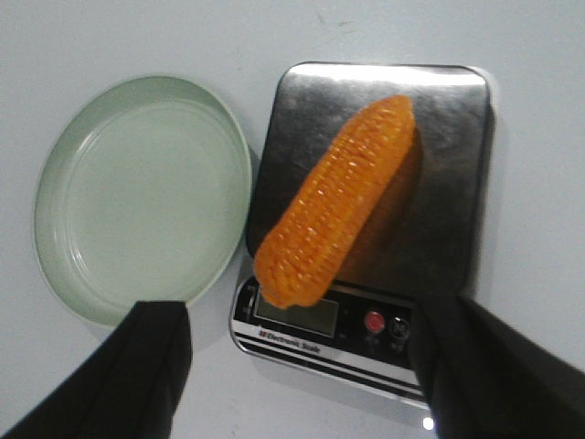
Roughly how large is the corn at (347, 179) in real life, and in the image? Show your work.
Physical size ≈ 13.5 cm
Opposite edges: (271, 303), (399, 95)
Apparent size = √((399 − 271)² + (303 − 95)²) = 244 px
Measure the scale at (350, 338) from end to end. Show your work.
Physical size ≈ 19.4 cm
Opposite edges: (337, 378), (393, 66)
Apparent size = √((393 − 337)² + (378 − 66)²) = 317 px
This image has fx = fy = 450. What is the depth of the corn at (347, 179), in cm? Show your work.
Distance = focal length × physical size ÷ apparent size = 450 × 13.5 ÷ 244 = 24.9 cm
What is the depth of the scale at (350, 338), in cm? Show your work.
Distance = focal length × physical size ÷ apparent size = 450 × 19.4 ÷ 317 = 27.5 cm
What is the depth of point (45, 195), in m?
0.376
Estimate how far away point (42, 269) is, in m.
0.352
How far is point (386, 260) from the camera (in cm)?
26.1
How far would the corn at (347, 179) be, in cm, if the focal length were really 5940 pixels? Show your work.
Distance = focal length × physical size ÷ apparent size = 5940 × 13.5 ÷ 244 = 328.6 cm
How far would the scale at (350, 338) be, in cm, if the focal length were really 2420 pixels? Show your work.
Distance = focal length × physical size ÷ apparent size = 2420 × 19.4 ÷ 317 = 148.1 cm
